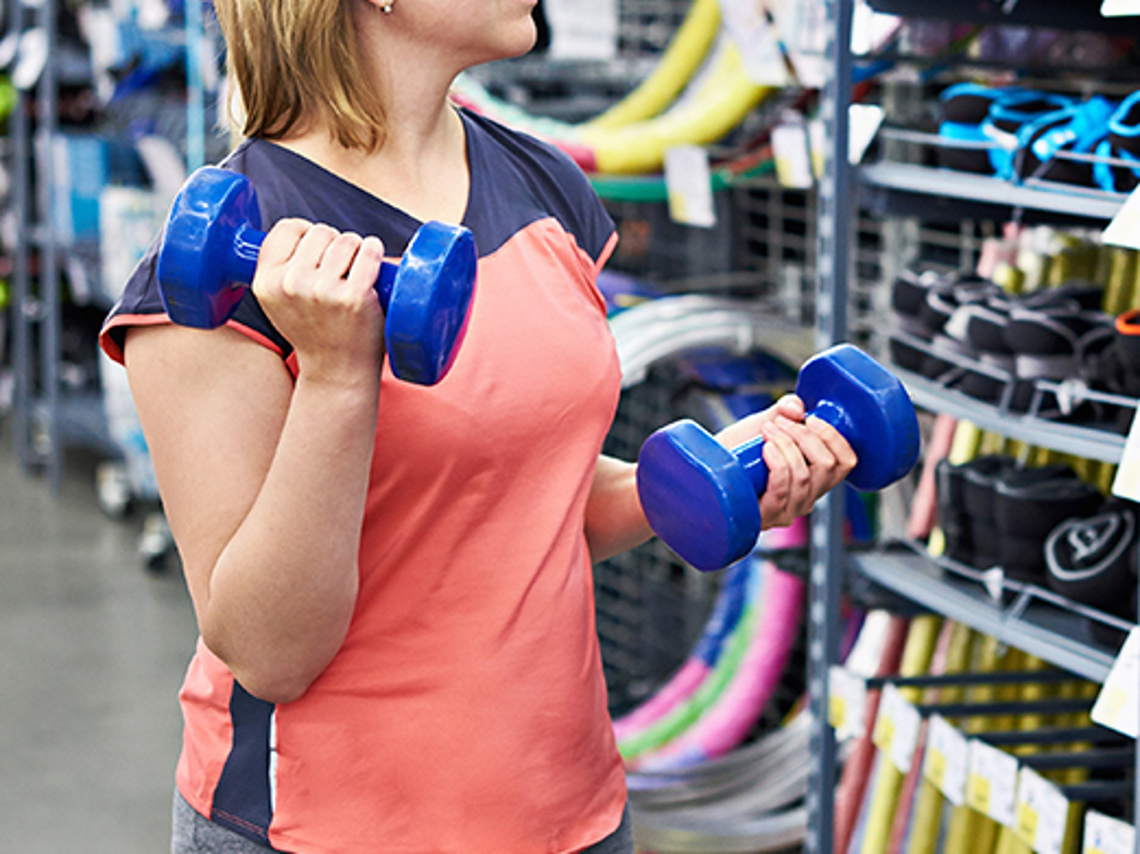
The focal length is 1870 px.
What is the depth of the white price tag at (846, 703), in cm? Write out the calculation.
Opposite edges: (841, 666), (840, 741)
Actual span ≈ 10.3 cm
Apparent span = √((841 − 840)² + (741 − 666)²) = 75 px
Depth = focal length × actual span ÷ apparent span = 1870 × 10.3 ÷ 75 = 256.8 cm
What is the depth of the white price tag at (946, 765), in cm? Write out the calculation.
Opposite edges: (932, 715), (960, 804)
Actual span ≈ 11.8 cm
Apparent span = √((960 − 932)² + (804 − 715)²) = 93 px
Depth = focal length × actual span ÷ apparent span = 1870 × 11.8 ÷ 93 = 237.3 cm
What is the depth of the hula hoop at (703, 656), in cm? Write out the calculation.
Opposite edges: (761, 581), (625, 762)
Actual span ≈ 41.3 cm
Apparent span = √((761 − 625)² + (762 − 581)²) = 226 px
Depth = focal length × actual span ÷ apparent span = 1870 × 41.3 ÷ 226 = 341.7 cm
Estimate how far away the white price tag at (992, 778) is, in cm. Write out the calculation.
Opposite edges: (972, 740), (1011, 826)
Actual span ≈ 11.5 cm
Apparent span = √((1011 − 972)² + (826 − 740)²) = 94 px
Depth = focal length × actual span ÷ apparent span = 1870 × 11.5 ÷ 94 = 228.8 cm
